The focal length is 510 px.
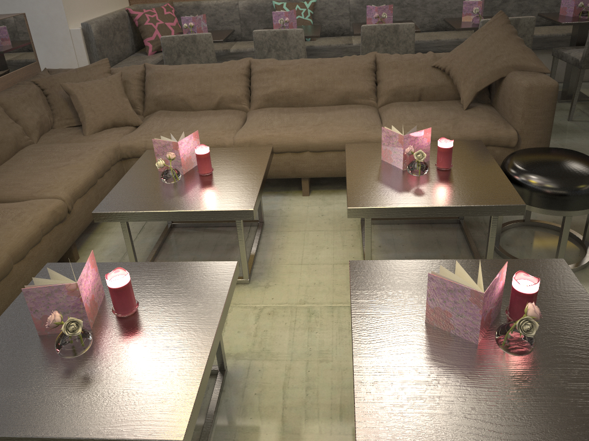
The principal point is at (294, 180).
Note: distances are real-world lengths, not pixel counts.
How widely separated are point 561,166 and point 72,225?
214 centimetres

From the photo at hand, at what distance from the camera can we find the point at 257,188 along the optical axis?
7.01 ft

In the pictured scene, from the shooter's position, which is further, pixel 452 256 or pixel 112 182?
pixel 112 182

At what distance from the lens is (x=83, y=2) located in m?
4.18

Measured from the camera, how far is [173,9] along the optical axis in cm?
485

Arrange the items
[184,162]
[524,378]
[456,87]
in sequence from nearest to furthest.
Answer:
[524,378] < [184,162] < [456,87]

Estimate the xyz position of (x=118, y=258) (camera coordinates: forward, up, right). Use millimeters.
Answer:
(2472, -378, -854)

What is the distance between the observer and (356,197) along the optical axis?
2.01 metres

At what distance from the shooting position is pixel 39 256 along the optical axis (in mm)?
2077

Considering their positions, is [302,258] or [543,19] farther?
[543,19]

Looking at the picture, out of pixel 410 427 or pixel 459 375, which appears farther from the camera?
pixel 459 375

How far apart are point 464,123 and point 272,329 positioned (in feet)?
5.05

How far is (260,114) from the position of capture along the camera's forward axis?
3.06 meters

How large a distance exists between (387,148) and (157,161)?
3.31 feet

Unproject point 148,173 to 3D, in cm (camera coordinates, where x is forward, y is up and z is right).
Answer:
(234, 3, -67)

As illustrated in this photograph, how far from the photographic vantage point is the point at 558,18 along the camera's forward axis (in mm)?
3963

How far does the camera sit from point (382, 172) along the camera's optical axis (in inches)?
86.5

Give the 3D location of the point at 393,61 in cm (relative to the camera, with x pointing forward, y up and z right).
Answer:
(307, 72, 60)

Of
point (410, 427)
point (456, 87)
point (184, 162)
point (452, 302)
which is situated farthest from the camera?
point (456, 87)

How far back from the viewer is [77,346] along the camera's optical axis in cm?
129

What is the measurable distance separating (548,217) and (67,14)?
12.0ft

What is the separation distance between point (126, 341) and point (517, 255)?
68.0 inches

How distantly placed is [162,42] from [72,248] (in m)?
1.85
